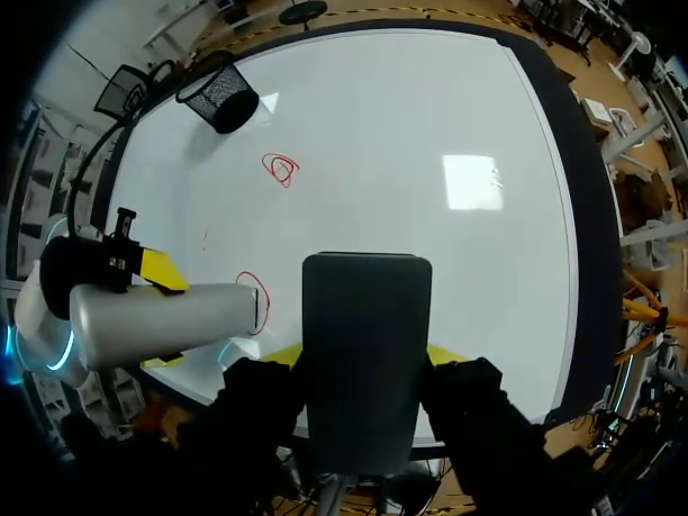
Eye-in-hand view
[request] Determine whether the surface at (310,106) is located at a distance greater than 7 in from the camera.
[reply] Yes.
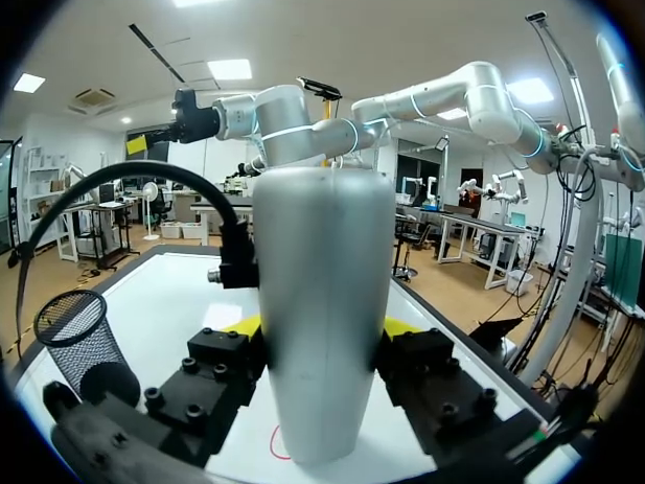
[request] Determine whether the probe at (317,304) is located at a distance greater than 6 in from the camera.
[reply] No.
